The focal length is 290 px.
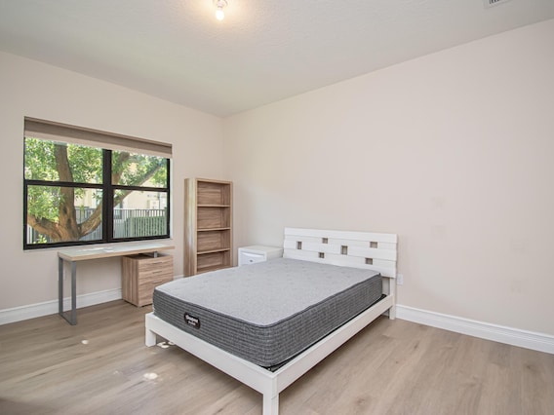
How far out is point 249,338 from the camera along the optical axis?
160 centimetres

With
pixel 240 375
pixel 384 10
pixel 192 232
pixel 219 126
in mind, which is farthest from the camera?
pixel 219 126

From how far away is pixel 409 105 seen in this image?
2861 millimetres

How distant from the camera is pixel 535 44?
226 centimetres

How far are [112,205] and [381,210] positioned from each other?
3.22 meters

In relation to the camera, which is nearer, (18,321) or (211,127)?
(18,321)

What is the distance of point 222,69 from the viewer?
305 cm

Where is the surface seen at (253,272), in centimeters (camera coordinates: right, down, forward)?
(-23, 64, 281)

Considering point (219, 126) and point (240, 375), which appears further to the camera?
point (219, 126)

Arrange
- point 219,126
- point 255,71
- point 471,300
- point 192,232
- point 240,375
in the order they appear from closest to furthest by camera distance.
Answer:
point 240,375 < point 471,300 < point 255,71 < point 192,232 < point 219,126

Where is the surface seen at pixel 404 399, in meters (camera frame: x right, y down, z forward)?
(0.75, 1.13, 1.68)

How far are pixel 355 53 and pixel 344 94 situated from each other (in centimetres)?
64

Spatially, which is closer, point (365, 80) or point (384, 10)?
point (384, 10)

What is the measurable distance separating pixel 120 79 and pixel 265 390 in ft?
11.5

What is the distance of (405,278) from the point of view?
290 centimetres

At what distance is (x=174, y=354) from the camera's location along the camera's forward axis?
220 centimetres

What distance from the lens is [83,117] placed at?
3.22 m

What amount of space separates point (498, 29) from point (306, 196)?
237 centimetres

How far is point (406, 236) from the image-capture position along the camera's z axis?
2.89 m

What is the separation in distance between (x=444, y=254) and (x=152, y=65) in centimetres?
344

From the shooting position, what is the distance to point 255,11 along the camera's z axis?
2120 mm

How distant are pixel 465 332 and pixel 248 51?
3.23 meters

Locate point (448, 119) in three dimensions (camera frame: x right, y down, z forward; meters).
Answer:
(1.59, -0.82, 2.64)
